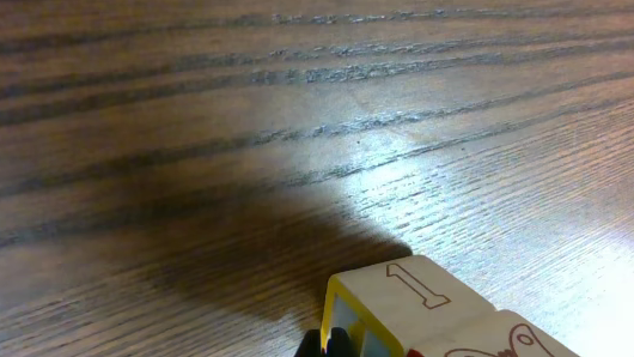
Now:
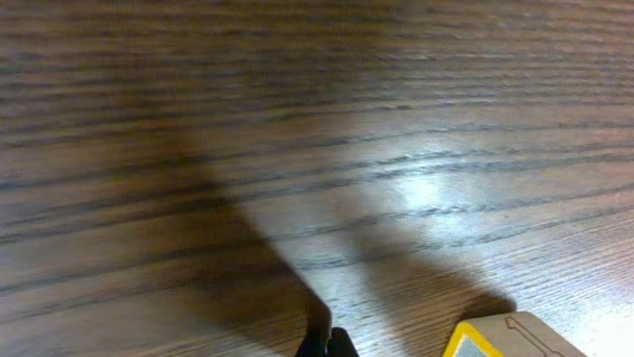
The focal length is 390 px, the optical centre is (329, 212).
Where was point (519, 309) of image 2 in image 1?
[416, 253]
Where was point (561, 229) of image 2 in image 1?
[446, 154]
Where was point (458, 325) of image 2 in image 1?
[329, 279]
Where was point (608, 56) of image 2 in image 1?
out of view
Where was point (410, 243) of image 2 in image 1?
[221, 187]
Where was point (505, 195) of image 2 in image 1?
[348, 114]
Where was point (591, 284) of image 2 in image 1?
[504, 217]
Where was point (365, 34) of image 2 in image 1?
out of view
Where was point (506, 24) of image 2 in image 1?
out of view
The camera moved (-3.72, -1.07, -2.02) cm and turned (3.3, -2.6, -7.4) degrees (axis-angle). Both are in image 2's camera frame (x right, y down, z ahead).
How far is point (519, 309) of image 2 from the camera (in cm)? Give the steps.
In image 1: (416, 253)
Lens distortion: small
Without the rotation = (416, 253) rotated by (-3.3, 2.6, 7.4) degrees = (428, 289)
Parallax in x = 428 − 519 = -91 px
Pixels from centre = 428 − 329 = 99 px
Depth = (focal length × move right − pixels from centre × move ahead) ÷ parallax = (390 × (-3.72) − 99 × (-2.02)) ÷ (-91) = (-1450.8 − (-199.98)) ÷ (-91) = -1250.82 ÷ (-91) = 13.7 cm
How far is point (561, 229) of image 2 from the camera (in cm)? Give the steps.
In image 1: (446, 154)
Lens distortion: small
Without the rotation = (446, 154) rotated by (-3.3, 2.6, 7.4) degrees = (470, 193)
Parallax in x = 470 − 561 = -91 px
Pixels from centre = 470 − 329 = 141 px
Depth = (focal length × move right − pixels from centre × move ahead) ÷ parallax = (390 × (-3.72) − 141 × (-2.02)) ÷ (-91) = (-1450.8 − (-284.82)) ÷ (-91) = -1165.98 ÷ (-91) = 12.8 cm
